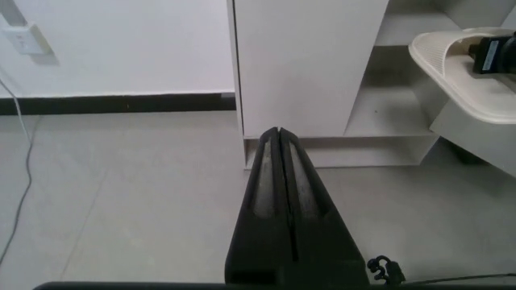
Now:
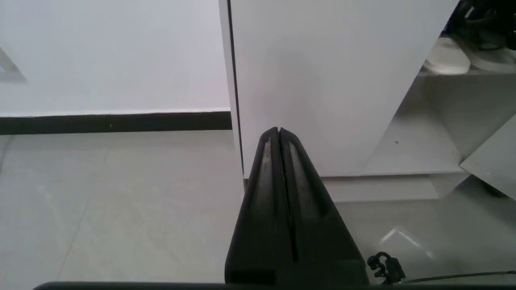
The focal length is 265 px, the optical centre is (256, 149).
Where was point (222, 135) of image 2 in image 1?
[226, 116]
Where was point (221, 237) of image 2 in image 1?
[225, 194]
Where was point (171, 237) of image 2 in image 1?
[182, 195]
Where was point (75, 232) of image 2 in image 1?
[99, 191]
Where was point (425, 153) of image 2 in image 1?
[398, 119]
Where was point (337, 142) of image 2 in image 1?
[321, 102]
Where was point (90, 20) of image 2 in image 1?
[118, 10]
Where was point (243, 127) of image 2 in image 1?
[245, 87]
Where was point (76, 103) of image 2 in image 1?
[99, 85]
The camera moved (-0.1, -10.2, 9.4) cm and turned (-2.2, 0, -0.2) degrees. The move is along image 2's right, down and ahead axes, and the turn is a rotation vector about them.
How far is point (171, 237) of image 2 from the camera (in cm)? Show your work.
Same point in image 1: (182, 195)
Lens distortion: small
Corrected for the turn = (182, 195) rotated by (2.2, 0, 0.2) degrees = (182, 184)
Disparity in y = 184 - 237 = -53 px
Pixels from centre = 184 - 149 = 35 px
Depth = (focal length × move down - pixels from centre × move ahead) / disparity = (265 × (-10.2) - 35 × 9.4) / (-53) = (-2703 - 329) / (-53) = -3032 / (-53) = 57.2 cm
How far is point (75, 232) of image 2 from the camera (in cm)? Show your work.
Same point in image 1: (99, 191)
Lens distortion: small
Corrected for the turn = (99, 191) rotated by (2.2, 0, 0.2) degrees = (100, 180)
Disparity in y = 180 - 232 = -52 px
Pixels from centre = 180 - 149 = 31 px
Depth = (focal length × move down - pixels from centre × move ahead) / disparity = (265 × (-10.2) - 31 × 9.4) / (-52) = (-2703 - 291.4) / (-52) = -2994.4 / (-52) = 57.6 cm
